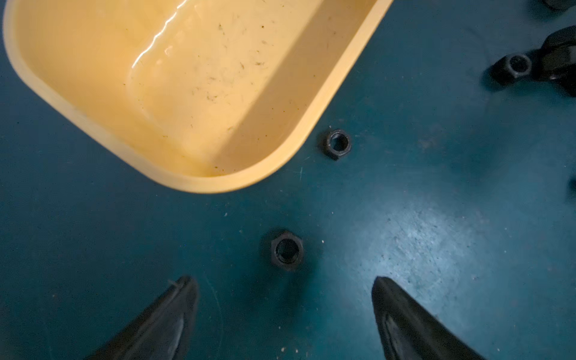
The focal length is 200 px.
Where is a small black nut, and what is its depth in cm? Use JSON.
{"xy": [513, 68], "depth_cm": 14.5}
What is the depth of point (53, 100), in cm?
9.0
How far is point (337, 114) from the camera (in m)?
0.150
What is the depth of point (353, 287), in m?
0.131
